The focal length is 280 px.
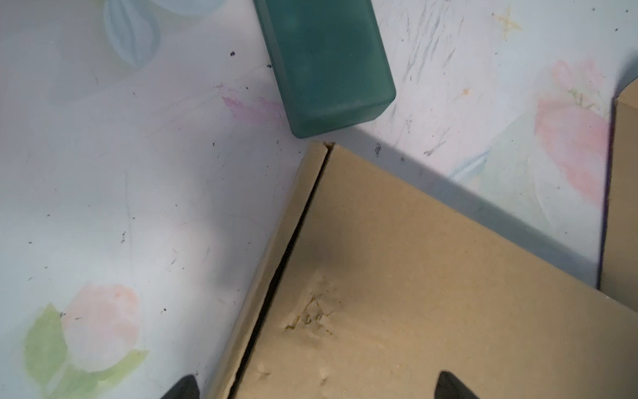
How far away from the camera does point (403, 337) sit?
0.137m

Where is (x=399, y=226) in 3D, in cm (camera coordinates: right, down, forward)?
(4.2, 1.4, 14.4)

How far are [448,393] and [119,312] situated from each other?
0.565 ft

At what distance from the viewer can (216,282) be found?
0.556ft

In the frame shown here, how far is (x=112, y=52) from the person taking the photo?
17.1cm

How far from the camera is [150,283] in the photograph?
0.527ft

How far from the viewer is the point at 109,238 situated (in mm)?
158

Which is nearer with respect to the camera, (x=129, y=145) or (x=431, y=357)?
(x=431, y=357)

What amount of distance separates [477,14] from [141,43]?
25.5 cm

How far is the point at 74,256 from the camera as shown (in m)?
0.153

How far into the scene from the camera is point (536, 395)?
0.155m

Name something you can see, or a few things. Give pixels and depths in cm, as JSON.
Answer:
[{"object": "green block", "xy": [323, 40], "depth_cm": 17.7}]

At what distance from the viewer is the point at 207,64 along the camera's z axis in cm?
18.5

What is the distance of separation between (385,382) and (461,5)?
10.60 inches

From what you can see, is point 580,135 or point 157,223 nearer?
point 157,223

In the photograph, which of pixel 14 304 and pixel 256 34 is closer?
pixel 14 304

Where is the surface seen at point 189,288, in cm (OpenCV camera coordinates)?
(-8.0, 5.1, 16.5)

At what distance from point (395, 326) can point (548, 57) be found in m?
0.272
